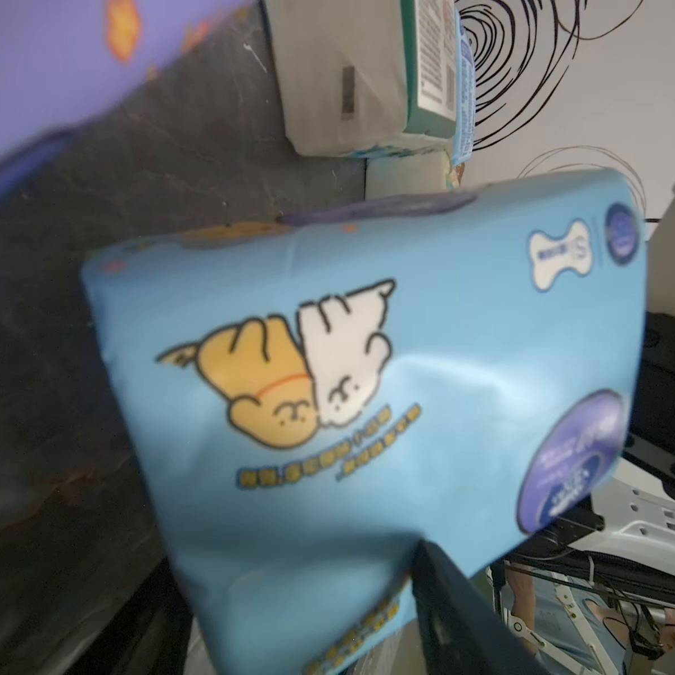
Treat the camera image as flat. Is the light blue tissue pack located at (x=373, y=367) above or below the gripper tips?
above
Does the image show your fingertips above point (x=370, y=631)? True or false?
true
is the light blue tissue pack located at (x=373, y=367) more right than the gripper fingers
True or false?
true
